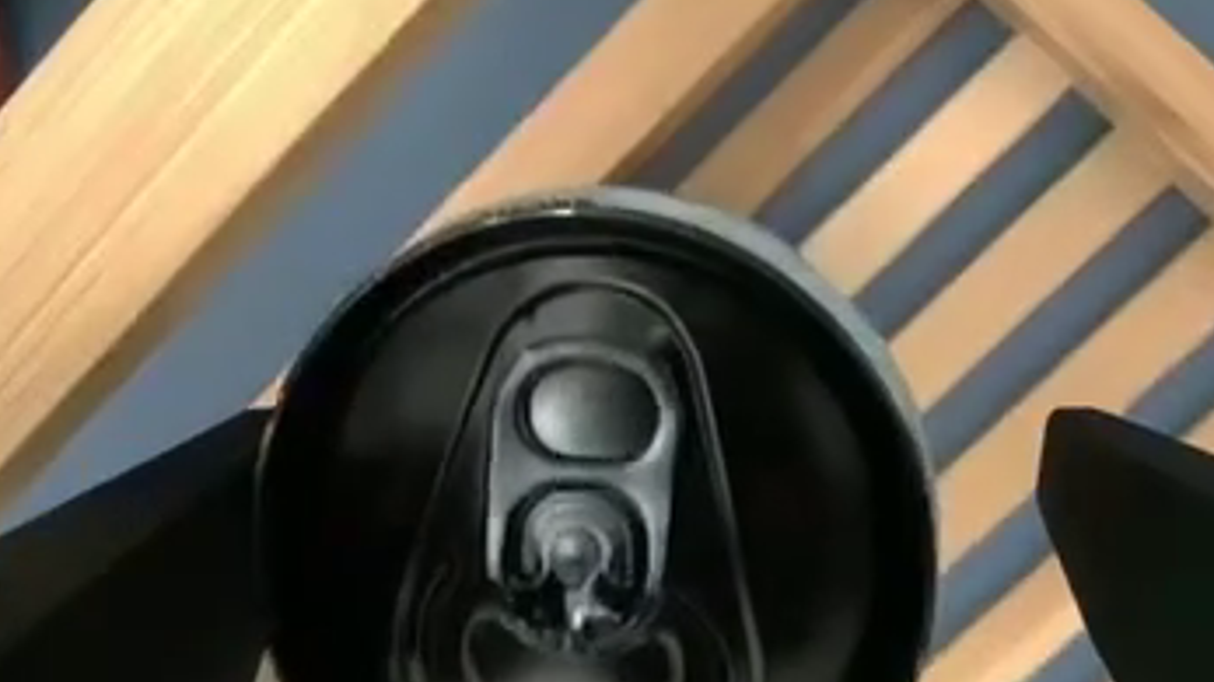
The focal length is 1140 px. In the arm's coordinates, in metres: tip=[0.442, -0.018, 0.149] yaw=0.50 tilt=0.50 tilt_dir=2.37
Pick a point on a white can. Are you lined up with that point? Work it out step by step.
White can: at (593, 540)
Where the gripper would land: (671, 458)
Gap right in the image ≈ -0.004 m
Gap up in the image ≈ -0.005 m
Image right, in the arm's axes = (cos(yaw), sin(yaw)) = (cos(0.50), sin(0.50)) = (0.878, 0.479)
Image up, in the arm's axes = (-sin(yaw), cos(yaw)) = (-0.479, 0.878)
Move = gap right * image right + gap up * image up = -0.004 * (0.878, 0.479) + (-0.005) * (-0.479, 0.878) = (-0.001, -0.006) m
New position = tip + move = (0.442, -0.018) + (-0.001, -0.006) = (0.441, -0.024) m
Distance to move = sqrt((-0.001)^2 + (-0.006)^2) = 0.006 m
Lined up (within 0.02 m)? 0.006 < 0.02, so yes
